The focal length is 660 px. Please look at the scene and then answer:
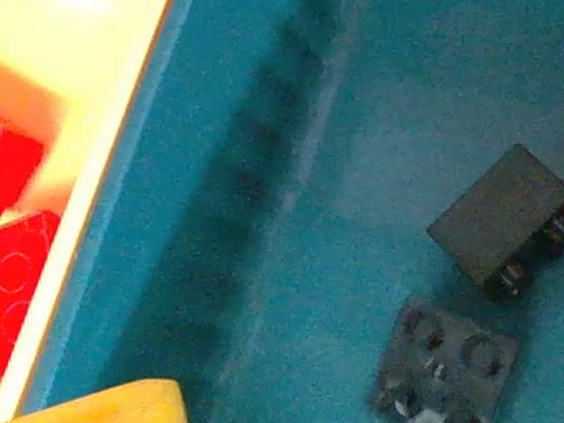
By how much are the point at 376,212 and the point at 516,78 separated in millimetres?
59

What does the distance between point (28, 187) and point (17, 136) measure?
23 millimetres

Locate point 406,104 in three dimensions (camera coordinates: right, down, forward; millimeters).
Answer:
(39, -34, 202)

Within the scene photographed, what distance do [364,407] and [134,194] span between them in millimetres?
87

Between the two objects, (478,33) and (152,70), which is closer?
(152,70)

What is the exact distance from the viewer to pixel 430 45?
20.3cm

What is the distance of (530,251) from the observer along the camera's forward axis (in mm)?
168

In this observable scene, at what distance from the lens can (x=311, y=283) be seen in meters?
0.20

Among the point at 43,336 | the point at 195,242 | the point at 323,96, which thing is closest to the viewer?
the point at 43,336

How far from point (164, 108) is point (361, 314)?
0.08 meters

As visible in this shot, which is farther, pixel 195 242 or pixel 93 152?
pixel 195 242

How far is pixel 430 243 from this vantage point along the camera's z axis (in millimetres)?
190

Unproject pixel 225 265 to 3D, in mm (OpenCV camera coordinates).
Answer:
(-16, 16, 200)

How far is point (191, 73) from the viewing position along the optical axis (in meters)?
0.17

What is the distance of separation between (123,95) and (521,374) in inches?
4.99

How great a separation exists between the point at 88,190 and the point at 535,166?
10.7 centimetres

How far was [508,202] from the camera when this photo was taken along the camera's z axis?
0.15 metres

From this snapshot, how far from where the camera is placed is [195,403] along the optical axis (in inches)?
7.82

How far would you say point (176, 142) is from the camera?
0.17m

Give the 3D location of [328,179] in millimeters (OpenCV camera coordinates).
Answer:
(15, -10, 206)

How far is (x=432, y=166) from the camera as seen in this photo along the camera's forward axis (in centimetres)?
19.4

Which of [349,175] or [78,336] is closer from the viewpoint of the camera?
[78,336]

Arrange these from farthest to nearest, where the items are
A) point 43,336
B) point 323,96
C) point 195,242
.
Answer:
point 323,96 > point 195,242 > point 43,336
